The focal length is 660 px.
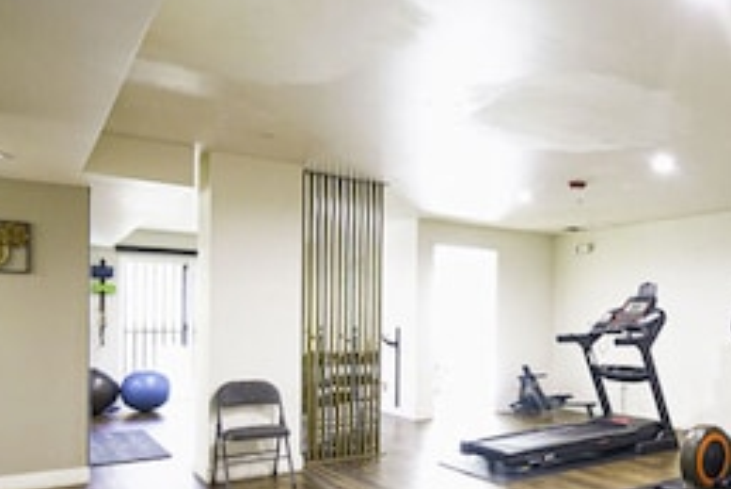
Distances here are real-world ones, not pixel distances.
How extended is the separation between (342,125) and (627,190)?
3034 millimetres

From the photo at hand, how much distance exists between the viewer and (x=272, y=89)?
4172 mm

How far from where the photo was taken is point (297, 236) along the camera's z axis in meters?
6.21

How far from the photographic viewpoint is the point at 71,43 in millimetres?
3229

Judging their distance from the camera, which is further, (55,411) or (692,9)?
(55,411)

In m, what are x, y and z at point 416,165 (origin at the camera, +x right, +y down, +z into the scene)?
(0.53, -0.66, 5.86)

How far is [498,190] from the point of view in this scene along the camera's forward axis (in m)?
6.67

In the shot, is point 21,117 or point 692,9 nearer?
point 692,9

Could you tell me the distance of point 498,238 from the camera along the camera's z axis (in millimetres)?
9255

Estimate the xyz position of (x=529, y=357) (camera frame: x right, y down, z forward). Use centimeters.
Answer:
(244, 165, 921)

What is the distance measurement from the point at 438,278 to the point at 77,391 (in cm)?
490

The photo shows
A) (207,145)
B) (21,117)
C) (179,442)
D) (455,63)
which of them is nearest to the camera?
(455,63)

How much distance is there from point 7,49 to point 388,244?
6170 millimetres

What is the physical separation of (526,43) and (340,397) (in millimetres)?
4256

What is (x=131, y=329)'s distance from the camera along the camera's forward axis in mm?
11506

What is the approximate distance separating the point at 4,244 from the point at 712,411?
685cm

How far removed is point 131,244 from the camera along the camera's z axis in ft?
36.8

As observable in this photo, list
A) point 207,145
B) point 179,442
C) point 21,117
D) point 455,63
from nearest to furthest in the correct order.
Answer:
point 455,63, point 21,117, point 207,145, point 179,442

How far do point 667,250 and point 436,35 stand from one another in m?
5.69

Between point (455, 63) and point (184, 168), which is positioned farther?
point (184, 168)

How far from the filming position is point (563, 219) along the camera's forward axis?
26.7 feet

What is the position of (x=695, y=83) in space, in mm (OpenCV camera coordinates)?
(1811, -894, 3315)

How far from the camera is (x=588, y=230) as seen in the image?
29.2 feet
